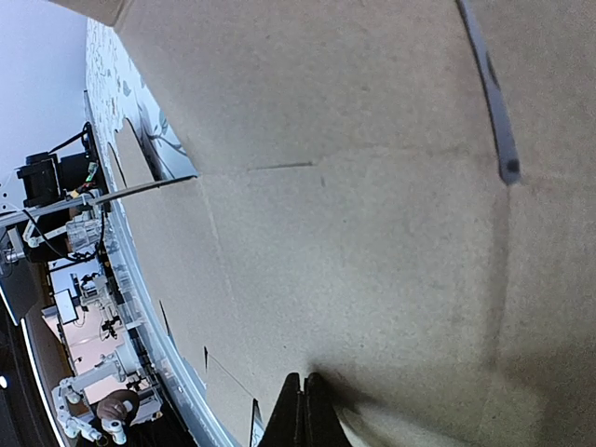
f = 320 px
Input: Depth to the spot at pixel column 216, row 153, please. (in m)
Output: Depth: 0.098 m.
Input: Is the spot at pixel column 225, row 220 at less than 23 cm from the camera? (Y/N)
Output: Y.
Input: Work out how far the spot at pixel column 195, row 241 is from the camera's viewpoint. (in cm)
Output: It's about 13.9 cm away.
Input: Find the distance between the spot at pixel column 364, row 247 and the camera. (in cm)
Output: Somewhere near 6.2 cm.
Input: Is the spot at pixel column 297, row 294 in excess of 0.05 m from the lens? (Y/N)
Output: Y.
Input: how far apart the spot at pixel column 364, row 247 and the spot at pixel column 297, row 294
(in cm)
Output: ~3.1 cm
